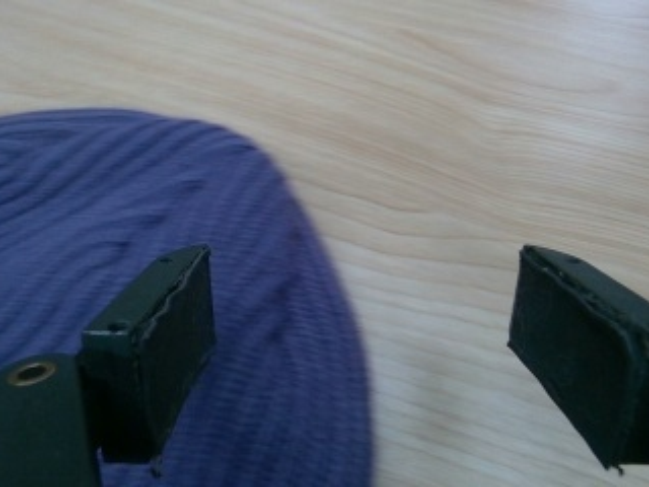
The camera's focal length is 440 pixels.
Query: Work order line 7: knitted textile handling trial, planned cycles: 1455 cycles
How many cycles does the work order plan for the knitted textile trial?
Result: 1455 cycles
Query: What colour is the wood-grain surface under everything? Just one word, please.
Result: Beige
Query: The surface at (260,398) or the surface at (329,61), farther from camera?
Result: The surface at (329,61)
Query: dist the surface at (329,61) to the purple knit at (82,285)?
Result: About 13.7cm
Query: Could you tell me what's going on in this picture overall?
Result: A soft, ribbed purple-blue knitted item, possibly a hat, lies on a pale wood-grain surface and fills much of the left side. Two dark gripper fingers reach in from the lower left and the right, held open with nothing between them. The picture is a little blurry.
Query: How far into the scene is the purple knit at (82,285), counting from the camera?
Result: About 12.4cm
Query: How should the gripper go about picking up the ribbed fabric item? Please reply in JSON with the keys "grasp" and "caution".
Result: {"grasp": "Move over the fabric, then pinch a fold or its rounded edge between the two fingers and lift slowly", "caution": "It is soft and may sag or stretch, so avoid tugging it or pressing hard into the table"}
